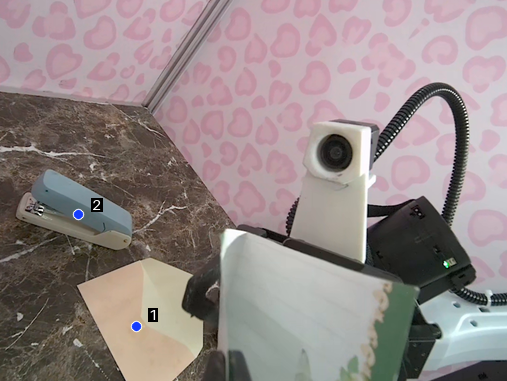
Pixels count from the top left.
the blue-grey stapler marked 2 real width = 6.8 centimeters.
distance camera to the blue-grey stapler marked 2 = 42.7 centimeters.
